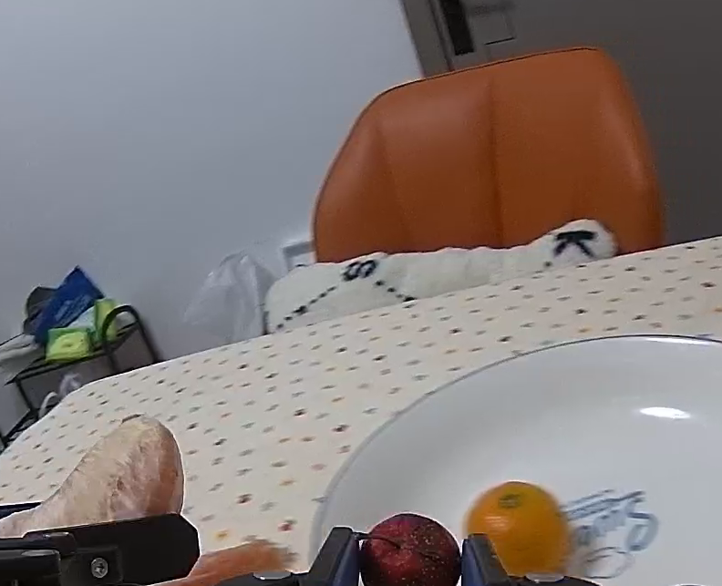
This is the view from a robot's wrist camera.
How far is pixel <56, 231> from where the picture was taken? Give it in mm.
1975 mm

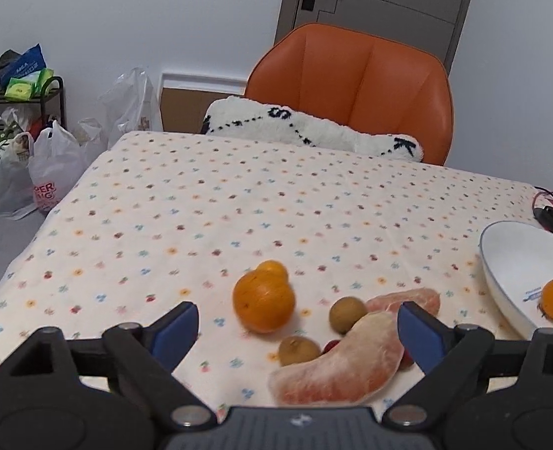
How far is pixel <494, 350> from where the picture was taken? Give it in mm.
84 mm

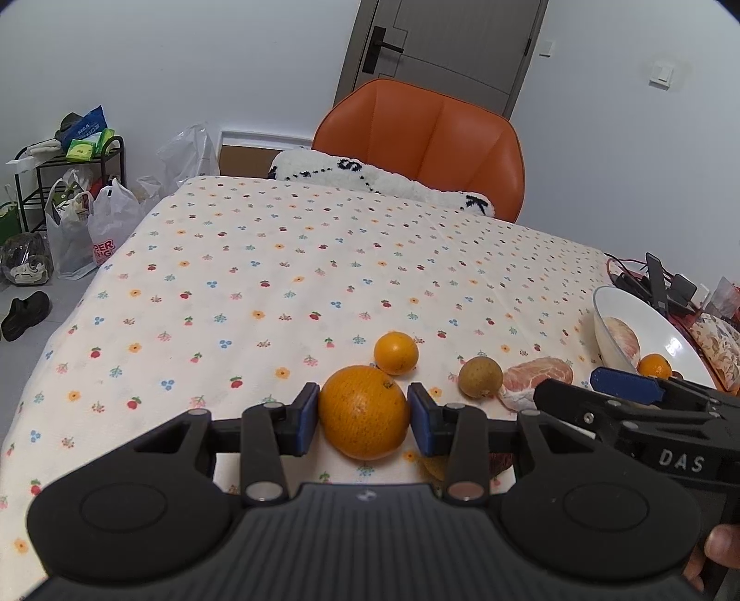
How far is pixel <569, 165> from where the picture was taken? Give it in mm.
1144 mm

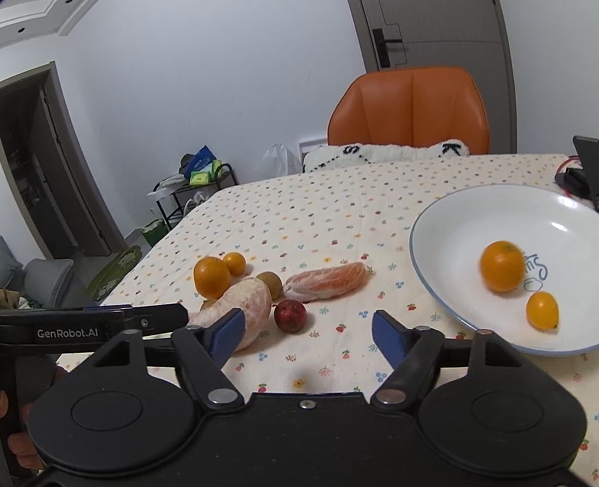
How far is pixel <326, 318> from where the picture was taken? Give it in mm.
218 mm

